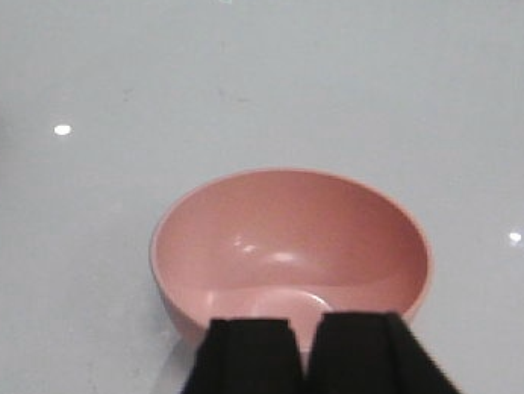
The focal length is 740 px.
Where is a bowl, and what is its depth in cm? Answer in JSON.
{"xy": [297, 246], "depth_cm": 41.7}
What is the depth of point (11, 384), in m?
0.349
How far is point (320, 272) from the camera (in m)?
0.406
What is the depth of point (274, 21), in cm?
72.6
